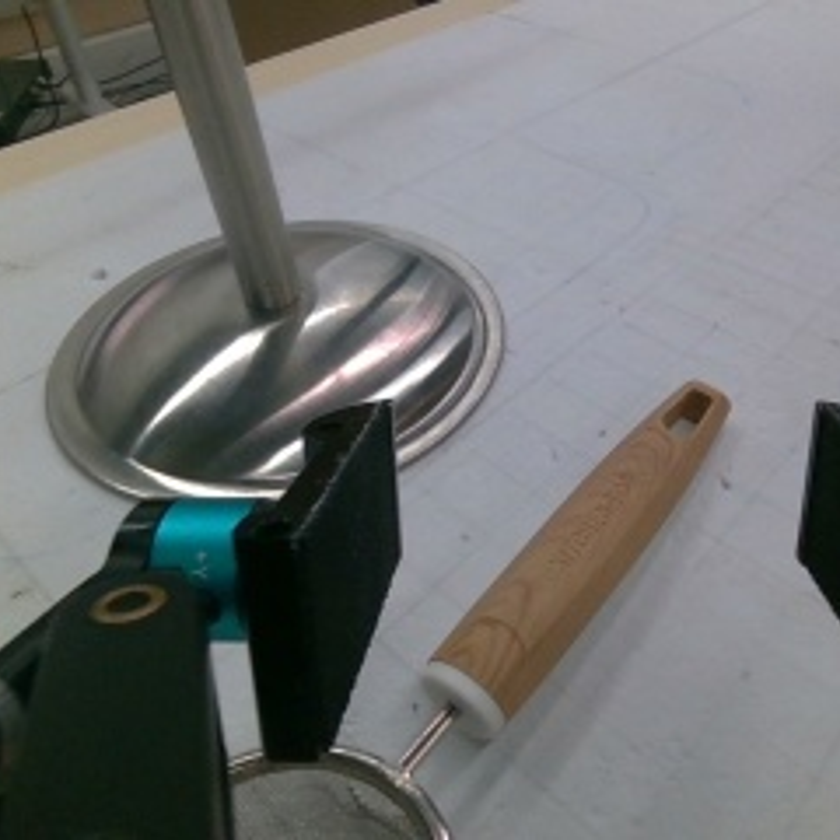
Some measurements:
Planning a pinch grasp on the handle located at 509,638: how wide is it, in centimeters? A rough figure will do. around 2 cm
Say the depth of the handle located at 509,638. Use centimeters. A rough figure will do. around 16 cm
